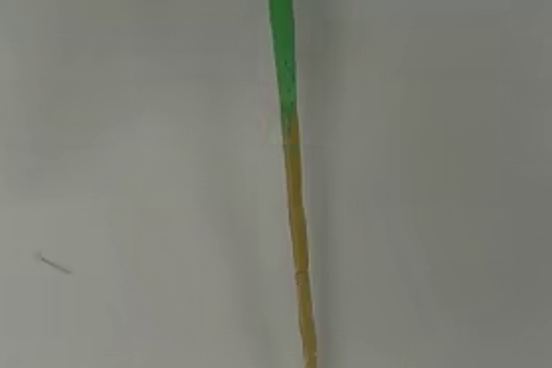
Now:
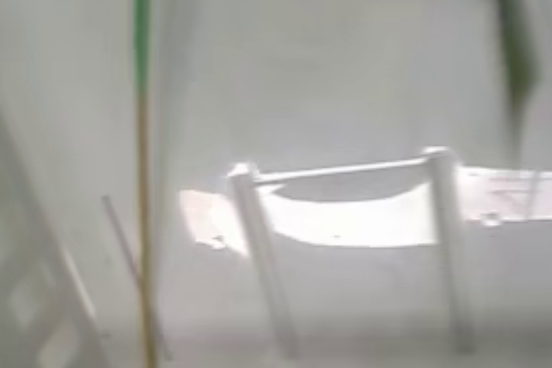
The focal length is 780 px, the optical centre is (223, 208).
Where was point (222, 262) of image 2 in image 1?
out of view
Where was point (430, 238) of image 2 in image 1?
out of view
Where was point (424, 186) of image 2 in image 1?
out of view
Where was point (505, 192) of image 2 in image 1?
out of view
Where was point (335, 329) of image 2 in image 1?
out of view
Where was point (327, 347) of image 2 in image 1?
out of view
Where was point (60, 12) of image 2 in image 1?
out of view
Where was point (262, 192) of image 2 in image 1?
out of view
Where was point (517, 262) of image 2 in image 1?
out of view
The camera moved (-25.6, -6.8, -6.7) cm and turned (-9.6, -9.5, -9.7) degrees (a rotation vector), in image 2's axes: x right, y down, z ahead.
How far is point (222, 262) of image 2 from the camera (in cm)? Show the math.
In image 1: out of view, so can't triangulate
Depth by eye: about 26.3 cm
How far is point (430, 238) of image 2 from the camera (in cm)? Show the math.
In image 1: out of view, so can't triangulate
Depth by eye: about 23.8 cm
